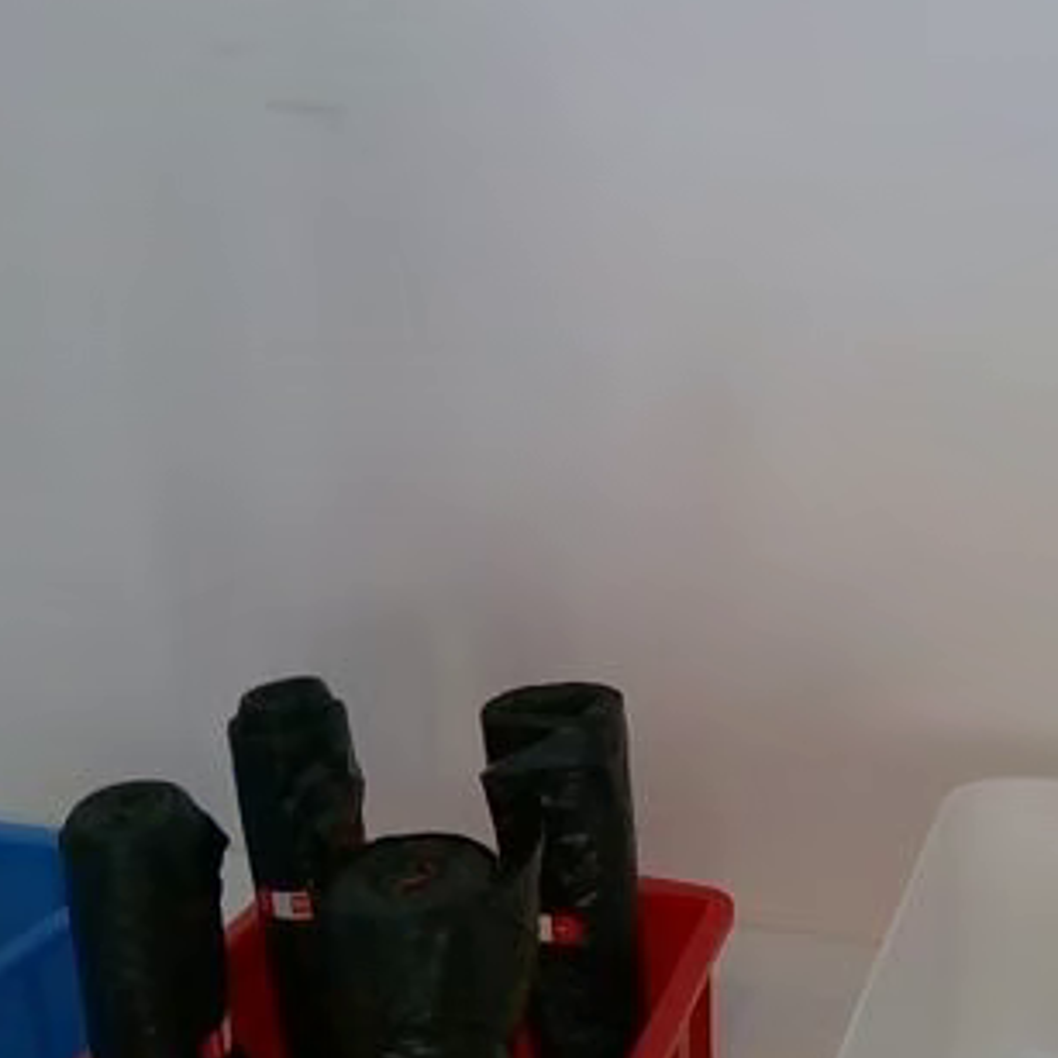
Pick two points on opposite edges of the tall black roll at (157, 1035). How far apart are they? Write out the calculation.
True size ≈ 3.6 cm
Edge pixels: (92, 1046), (225, 1024)
Size in pixels = sqrt((225 - 92)^2 + (1046 - 1024)^2) = 135 px
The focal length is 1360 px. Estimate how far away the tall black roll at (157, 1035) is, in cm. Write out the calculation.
Depth = focal length * true size / size in pixels = 1360 * 3.6 / 135 = 36.3 cm
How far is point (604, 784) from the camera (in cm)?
43.8
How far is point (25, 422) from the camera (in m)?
0.639
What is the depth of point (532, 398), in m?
0.568
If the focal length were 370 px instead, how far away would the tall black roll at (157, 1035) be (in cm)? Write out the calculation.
Depth = focal length * true size / size in pixels = 370 * 3.6 / 135 = 9.9 cm
